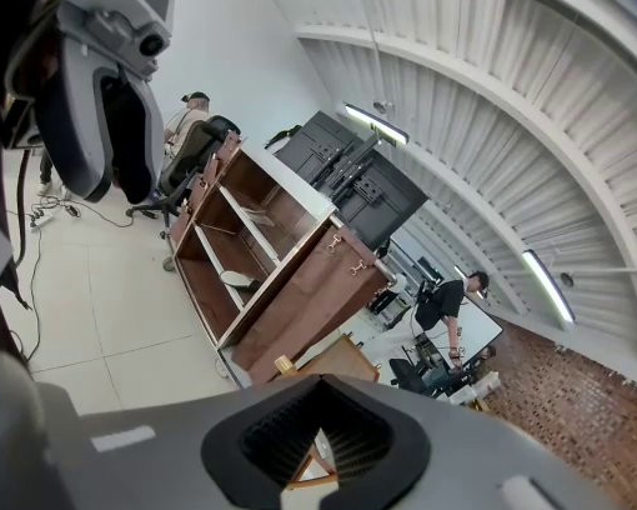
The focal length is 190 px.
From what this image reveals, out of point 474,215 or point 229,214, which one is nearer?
point 229,214

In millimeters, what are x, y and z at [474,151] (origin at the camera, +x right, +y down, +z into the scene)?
(1980, -1409, 1911)

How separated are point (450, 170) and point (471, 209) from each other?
0.853 metres

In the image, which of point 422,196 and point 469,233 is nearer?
point 422,196

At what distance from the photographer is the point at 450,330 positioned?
149.3 centimetres

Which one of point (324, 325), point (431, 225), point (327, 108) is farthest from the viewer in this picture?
point (431, 225)

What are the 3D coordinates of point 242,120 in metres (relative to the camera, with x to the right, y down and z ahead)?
(-1.200, -2.175, 2.658)

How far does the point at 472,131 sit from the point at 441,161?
100.4cm

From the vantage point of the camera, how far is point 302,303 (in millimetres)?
741

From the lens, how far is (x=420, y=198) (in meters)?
1.318

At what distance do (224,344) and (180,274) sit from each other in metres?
0.575

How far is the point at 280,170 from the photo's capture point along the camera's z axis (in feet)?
2.653

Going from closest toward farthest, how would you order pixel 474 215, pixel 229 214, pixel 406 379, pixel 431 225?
pixel 229 214 < pixel 406 379 < pixel 474 215 < pixel 431 225

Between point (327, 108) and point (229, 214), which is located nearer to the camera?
point (229, 214)

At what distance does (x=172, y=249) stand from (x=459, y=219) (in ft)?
15.398

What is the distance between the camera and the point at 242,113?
8.497ft

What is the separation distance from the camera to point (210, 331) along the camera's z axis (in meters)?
0.918

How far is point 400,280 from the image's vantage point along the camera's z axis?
3864 mm

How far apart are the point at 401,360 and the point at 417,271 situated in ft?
10.102

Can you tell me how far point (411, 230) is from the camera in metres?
4.613

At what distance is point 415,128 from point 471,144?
0.944m

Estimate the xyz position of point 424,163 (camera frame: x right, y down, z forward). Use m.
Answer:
(1.716, -1.564, 2.778)

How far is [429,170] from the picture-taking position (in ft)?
9.302
